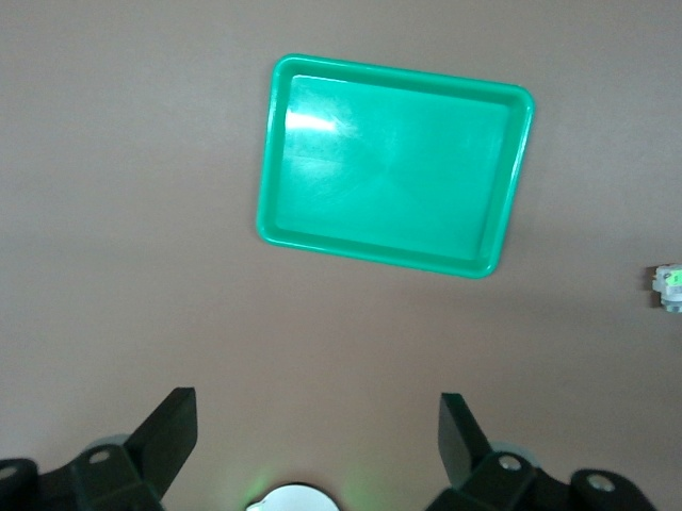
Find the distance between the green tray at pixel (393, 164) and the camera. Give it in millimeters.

Looks like 567 millimeters.

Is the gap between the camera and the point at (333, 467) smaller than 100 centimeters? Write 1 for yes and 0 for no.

1

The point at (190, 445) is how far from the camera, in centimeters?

It's 14.5 centimeters away.

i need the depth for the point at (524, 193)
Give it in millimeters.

That's 563 millimeters.

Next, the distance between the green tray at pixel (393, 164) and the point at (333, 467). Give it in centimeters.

Around 50.2 centimeters.

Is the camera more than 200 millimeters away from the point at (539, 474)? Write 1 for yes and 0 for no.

0

